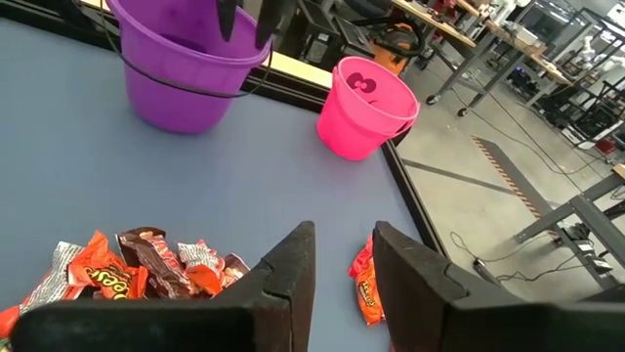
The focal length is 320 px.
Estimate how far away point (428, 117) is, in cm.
328.1
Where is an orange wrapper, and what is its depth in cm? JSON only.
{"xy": [99, 269], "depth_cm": 22.8}
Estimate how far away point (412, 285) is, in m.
0.071
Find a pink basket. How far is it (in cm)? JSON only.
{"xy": [369, 111], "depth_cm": 44.6}
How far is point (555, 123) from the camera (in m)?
5.497
